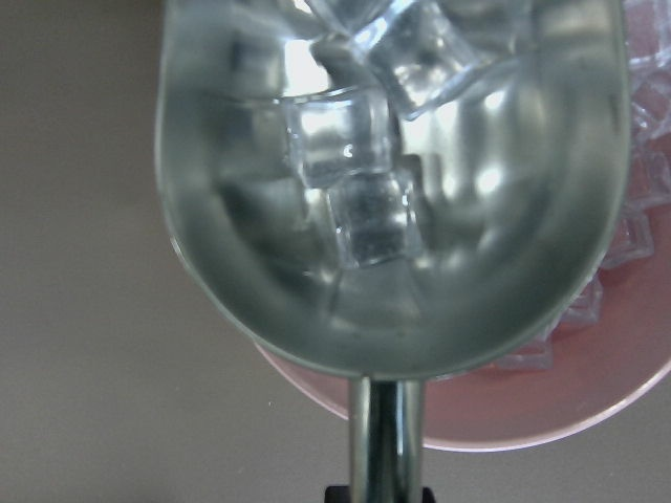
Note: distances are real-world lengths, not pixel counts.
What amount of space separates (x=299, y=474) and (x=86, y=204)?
0.184m

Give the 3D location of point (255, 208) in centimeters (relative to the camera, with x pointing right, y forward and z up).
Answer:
(-2.3, 13.6, 1.2)

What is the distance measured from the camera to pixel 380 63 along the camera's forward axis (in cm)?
14.0

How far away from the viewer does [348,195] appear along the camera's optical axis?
5.42 inches

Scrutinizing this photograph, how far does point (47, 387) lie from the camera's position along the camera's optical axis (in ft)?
0.839

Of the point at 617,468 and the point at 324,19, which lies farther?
the point at 617,468

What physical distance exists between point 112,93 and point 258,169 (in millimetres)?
169

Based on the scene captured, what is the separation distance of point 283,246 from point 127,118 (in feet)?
0.568

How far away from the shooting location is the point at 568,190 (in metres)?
0.139

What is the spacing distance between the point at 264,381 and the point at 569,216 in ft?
0.593

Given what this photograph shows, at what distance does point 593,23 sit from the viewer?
14.7 cm

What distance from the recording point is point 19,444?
0.254 m

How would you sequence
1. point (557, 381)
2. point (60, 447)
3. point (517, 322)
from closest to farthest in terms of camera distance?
point (517, 322) < point (557, 381) < point (60, 447)

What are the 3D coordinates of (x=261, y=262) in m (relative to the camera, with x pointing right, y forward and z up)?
(-0.021, 0.135, -0.004)

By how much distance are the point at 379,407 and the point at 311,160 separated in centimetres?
7.3

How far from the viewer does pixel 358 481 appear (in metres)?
0.099

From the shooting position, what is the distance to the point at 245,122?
0.140 metres

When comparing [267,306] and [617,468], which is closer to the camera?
[267,306]

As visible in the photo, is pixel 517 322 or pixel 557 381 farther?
pixel 557 381

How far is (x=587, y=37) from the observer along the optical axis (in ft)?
0.472

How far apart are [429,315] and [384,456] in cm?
4.3

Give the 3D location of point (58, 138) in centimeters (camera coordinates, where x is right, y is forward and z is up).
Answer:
(-14.9, 25.9, 6.0)

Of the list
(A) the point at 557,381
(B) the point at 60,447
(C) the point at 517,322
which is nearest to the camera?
(C) the point at 517,322
